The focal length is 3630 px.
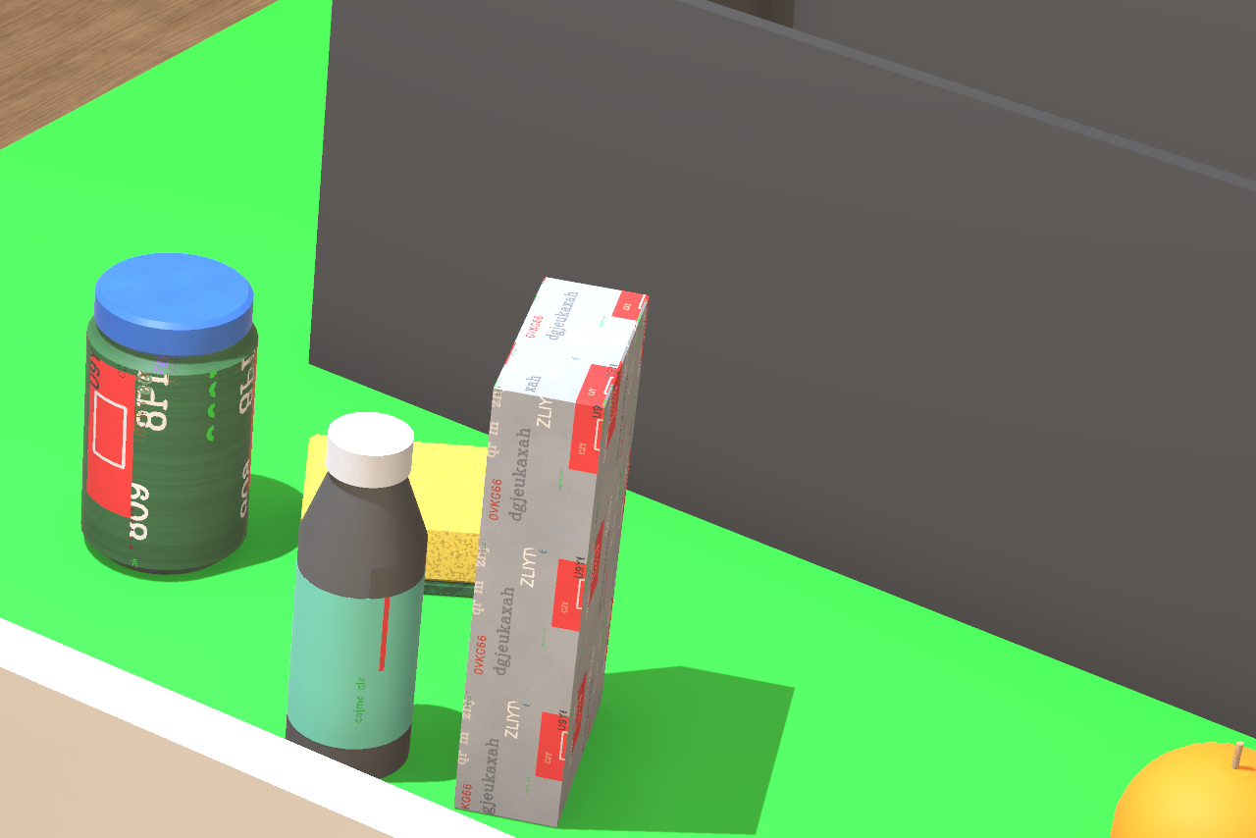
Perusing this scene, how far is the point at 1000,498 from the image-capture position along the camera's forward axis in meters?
1.413

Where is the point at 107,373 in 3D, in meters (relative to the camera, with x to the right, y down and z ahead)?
(-0.197, -0.017, 1.375)

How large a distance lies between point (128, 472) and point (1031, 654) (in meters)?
0.360

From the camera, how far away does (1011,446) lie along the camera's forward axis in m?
1.401

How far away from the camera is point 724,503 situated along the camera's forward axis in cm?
148.4

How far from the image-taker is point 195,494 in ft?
4.577

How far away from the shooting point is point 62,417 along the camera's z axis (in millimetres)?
1512

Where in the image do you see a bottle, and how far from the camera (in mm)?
(359, 600), 1271 mm

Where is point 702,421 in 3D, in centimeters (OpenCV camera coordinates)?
(3.0, 0.1, 147.4)

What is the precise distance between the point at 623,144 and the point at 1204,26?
1.332 ft

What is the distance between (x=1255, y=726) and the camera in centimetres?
139.3

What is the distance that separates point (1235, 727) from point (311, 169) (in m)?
0.564

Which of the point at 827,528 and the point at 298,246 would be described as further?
the point at 298,246

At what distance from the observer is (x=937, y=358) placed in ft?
4.602

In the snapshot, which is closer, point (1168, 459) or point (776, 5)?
point (1168, 459)

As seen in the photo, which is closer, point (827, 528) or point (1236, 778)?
point (1236, 778)

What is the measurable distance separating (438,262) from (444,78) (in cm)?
8.3

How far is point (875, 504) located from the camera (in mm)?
1445
